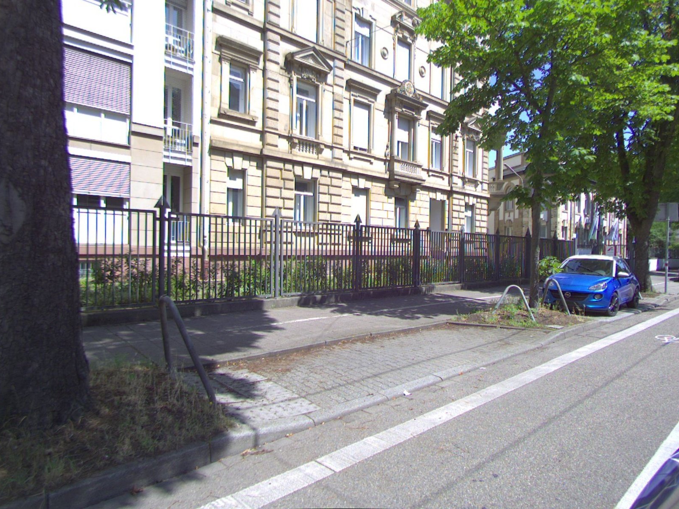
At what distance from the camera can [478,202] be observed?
25905 millimetres

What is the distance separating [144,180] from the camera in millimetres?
13187

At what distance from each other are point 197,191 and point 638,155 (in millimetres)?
18343

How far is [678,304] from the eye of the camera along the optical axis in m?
12.5

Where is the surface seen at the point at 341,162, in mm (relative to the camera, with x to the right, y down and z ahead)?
(86, -3879, 18351)

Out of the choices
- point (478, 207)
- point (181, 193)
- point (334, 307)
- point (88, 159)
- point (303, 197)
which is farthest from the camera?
point (478, 207)

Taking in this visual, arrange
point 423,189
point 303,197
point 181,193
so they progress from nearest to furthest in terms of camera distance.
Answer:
point 181,193, point 303,197, point 423,189

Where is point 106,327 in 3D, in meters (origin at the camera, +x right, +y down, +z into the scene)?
(-3.80, 1.15, 6.94)

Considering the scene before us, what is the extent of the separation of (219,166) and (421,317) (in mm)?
9449

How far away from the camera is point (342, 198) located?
18.7 metres

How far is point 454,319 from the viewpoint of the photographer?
873 centimetres

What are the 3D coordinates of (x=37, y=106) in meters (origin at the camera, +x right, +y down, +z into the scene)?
(-2.07, -0.98, 2.90)

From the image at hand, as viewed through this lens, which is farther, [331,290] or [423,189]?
[423,189]

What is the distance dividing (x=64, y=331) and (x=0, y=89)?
15.7 ft

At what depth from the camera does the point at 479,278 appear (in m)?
15.4

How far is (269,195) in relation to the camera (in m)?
16.0

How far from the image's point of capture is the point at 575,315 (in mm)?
9334

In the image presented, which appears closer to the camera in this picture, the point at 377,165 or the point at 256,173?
the point at 256,173

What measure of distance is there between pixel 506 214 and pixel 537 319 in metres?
32.0

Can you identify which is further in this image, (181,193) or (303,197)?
(303,197)

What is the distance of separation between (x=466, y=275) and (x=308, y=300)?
286 inches

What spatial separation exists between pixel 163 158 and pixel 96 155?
1.92 meters

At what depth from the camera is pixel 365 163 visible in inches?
774
